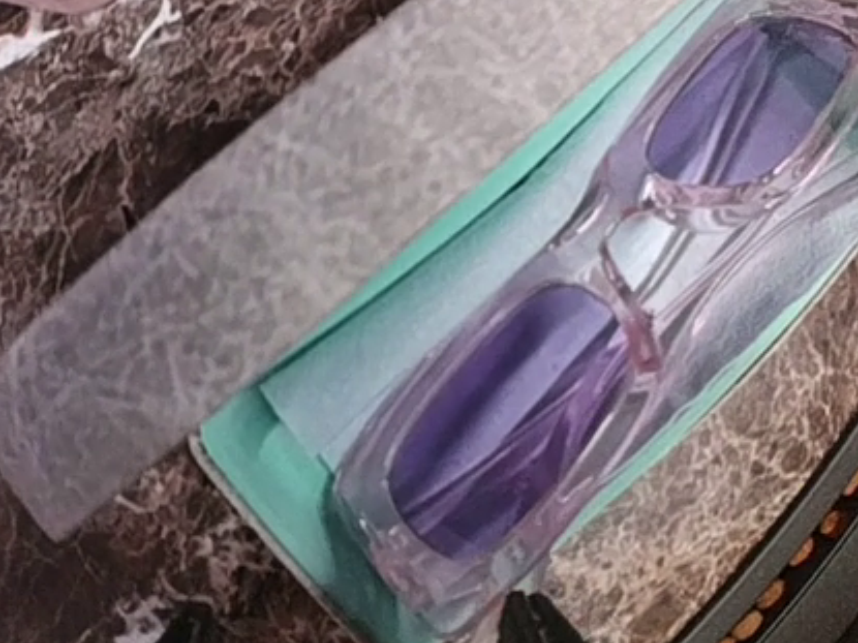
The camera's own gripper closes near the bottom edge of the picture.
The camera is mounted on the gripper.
How far do I need to slide sideways to line up with the teal case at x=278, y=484?
Left by 0.016 m.

How far forward must the end effector still travel before its fingertips draw even with the teal case?
[A] 0.038 m
[B] 0.056 m
[C] 0.026 m
[D] 0.082 m
[A] 0.038 m

